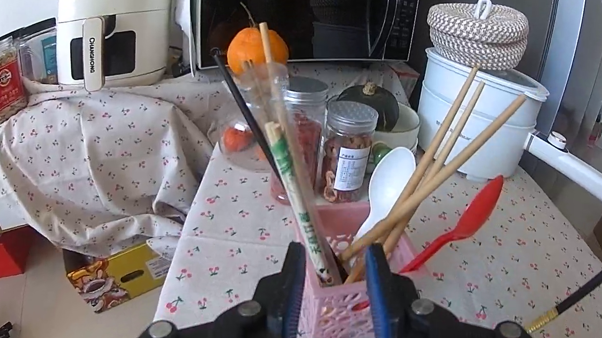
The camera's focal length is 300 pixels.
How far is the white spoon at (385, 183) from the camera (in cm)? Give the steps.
True span ≈ 7.7 cm
Edge pixels: (354, 238), (407, 147)
Apparent span = √((407 - 354)² + (238 - 147)²) = 105 px
Depth = focal length × true span / apparent span = 300 × 7.7 / 105 = 22.0 cm
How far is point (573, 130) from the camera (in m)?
0.678
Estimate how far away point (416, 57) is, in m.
0.761
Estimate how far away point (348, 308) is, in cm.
18.3
